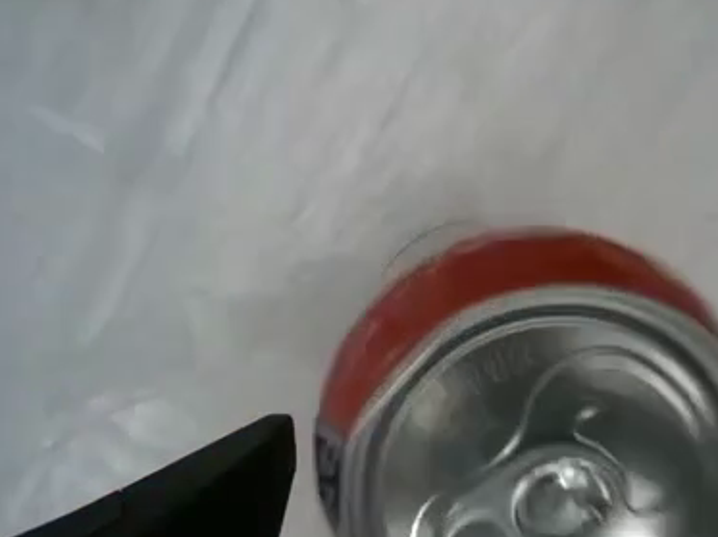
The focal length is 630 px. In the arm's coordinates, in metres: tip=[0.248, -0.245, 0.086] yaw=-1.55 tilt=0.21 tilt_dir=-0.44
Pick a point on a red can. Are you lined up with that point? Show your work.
Red can: pixel (549, 489)
Spot straight below the gripper: (506, 439)
Error right in the picture ≈ -0.003 m
Error up in the picture ≈ 0.009 m (measured parallel to the ground, though from here the point appears below the landing spot)
Picture right, in the arm's axes = (cos(yaw), sin(yaw)) = (cos(-1.55), sin(-1.55)) = (0.021, -1.000)
Picture up, in the arm's axes = (-sin(yaw), cos(yaw)) = (1.000, 0.021)
Move = error right × picture right + error up × picture up = -0.003 × (0.021, -1.000) + 0.009 × (1.000, 0.021) = (0.009, 0.003) m
New position = tip + move = (0.248, -0.245) + (0.009, 0.003) = (0.257, -0.242) m
Distance to move = √(0.009² + 0.003²) = 0.009 m
Lined up (within 0.02 m)? 0.009 < 0.02, so yes
